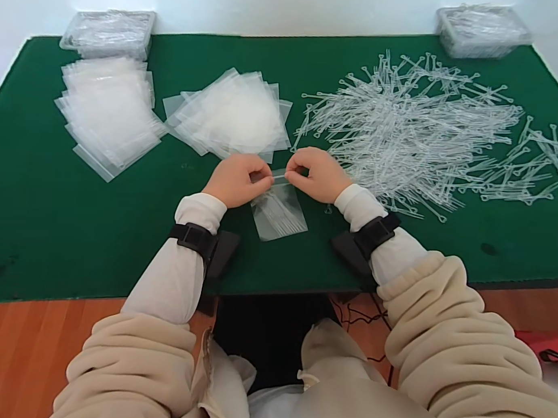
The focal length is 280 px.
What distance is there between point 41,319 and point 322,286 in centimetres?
114.4

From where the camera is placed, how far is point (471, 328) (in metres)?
0.301

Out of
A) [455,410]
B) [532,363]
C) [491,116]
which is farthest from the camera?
[491,116]

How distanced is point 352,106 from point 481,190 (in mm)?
282

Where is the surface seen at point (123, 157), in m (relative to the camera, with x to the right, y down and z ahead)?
(-0.282, -0.093, 0.508)

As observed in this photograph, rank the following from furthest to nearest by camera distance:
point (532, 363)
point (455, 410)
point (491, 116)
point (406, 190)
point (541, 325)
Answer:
point (541, 325), point (491, 116), point (406, 190), point (532, 363), point (455, 410)

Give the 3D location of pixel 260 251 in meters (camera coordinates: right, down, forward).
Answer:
(-0.037, 0.082, 0.539)

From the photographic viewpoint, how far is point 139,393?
0.272 m

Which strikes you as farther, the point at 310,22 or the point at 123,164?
the point at 310,22

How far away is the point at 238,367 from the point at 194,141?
1.416 feet

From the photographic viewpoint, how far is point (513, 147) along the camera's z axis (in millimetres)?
535

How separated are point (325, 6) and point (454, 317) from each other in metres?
0.683

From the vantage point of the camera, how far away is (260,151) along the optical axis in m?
0.519

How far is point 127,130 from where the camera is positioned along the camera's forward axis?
52.0 cm

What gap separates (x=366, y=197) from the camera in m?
0.421

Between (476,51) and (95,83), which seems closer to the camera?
(95,83)

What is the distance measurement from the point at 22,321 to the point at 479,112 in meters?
1.563

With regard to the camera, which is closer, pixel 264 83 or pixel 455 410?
pixel 455 410

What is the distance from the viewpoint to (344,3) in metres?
0.638

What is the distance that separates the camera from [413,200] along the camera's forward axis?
482 mm

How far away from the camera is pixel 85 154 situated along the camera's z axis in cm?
49.0

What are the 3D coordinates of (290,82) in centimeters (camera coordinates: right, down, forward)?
(2.5, -27.2, 60.4)

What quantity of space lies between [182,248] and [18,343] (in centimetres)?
113.2
